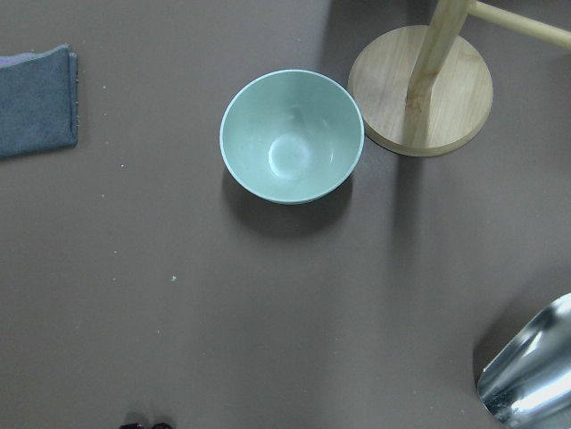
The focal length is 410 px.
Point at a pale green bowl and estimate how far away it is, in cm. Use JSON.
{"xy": [292, 131], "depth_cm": 42.7}
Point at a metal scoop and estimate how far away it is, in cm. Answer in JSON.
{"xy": [524, 386], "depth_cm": 35.0}
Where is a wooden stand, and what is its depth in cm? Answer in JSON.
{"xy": [419, 85], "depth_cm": 40.9}
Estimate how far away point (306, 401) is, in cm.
37.4
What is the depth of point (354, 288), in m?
0.40
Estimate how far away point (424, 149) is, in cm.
41.6
